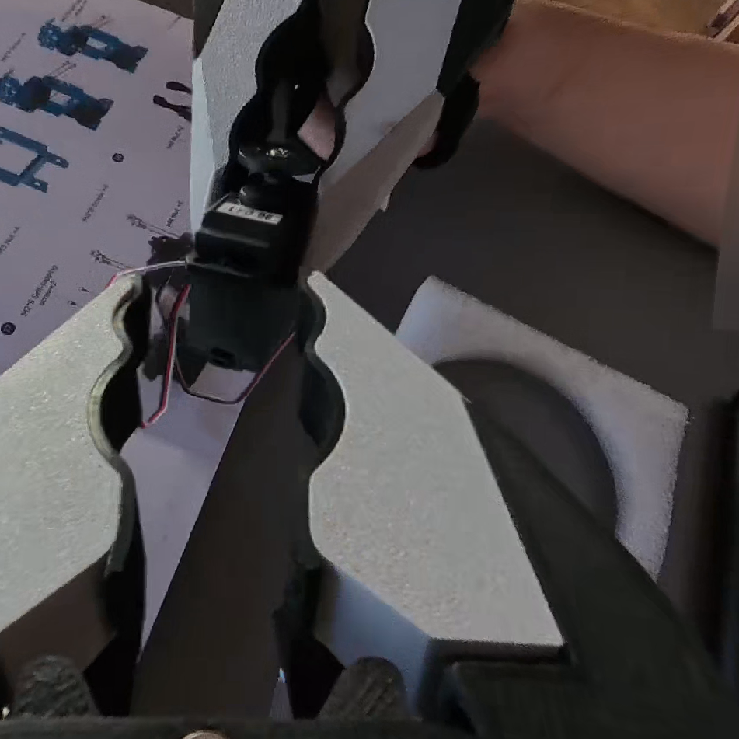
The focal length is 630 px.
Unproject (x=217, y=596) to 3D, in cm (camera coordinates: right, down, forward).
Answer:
(-5.4, 7.7, 21.0)

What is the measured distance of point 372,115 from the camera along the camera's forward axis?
0.165 m

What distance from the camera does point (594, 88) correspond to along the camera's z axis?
0.299 metres

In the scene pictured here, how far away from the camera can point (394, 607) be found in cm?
7.0

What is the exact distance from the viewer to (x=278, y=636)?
21.3 cm

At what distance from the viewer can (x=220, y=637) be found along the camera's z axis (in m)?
0.206

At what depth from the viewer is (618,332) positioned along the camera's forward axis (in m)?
0.311

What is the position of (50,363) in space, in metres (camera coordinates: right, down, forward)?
(-0.053, -0.001, 0.094)

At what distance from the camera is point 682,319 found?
32.5cm

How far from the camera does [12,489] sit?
2.85 inches

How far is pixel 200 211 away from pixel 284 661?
148mm

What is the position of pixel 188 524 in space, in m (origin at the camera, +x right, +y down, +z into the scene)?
(-0.065, 0.053, 0.211)

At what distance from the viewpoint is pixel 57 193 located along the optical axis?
0.242 metres
